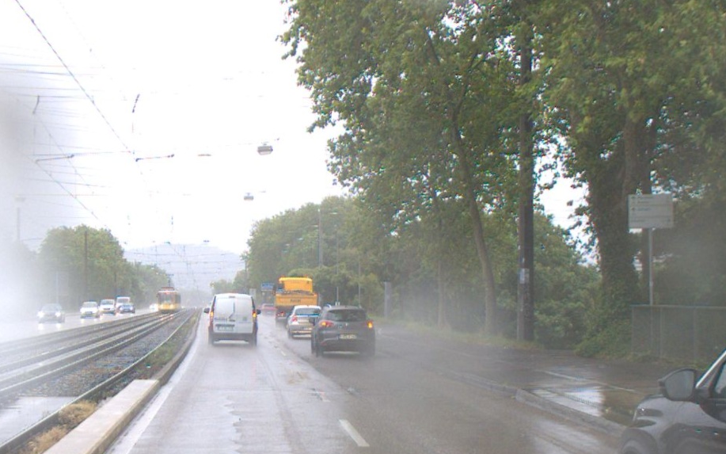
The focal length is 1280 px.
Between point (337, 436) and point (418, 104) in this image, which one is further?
point (418, 104)

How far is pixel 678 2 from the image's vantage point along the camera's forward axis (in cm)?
2444

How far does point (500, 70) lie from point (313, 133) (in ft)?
42.5

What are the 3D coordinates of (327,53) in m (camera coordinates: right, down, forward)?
(-0.88, -4.06, 31.69)

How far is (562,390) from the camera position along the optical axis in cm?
2102

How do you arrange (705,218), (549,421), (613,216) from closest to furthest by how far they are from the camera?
(549,421), (705,218), (613,216)

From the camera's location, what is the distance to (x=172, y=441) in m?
13.9

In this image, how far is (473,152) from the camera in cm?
4422

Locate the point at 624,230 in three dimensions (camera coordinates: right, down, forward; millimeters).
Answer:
(6471, 93, 32331)

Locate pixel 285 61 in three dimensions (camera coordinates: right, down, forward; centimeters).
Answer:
(-193, -390, 3181)

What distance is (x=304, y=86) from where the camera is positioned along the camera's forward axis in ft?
122

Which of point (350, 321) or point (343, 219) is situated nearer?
point (350, 321)

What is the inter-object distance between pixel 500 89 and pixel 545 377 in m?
25.7

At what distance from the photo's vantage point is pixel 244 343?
44.1m

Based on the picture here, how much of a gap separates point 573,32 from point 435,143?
1867 cm

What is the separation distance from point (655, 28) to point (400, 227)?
3025cm

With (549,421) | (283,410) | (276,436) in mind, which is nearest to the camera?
(276,436)

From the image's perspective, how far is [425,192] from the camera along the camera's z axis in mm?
53012

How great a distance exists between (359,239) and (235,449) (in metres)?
43.3

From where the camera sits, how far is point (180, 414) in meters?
17.1

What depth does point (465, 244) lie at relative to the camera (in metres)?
52.6

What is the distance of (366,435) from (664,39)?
11.9 m

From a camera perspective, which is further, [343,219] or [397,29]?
[343,219]
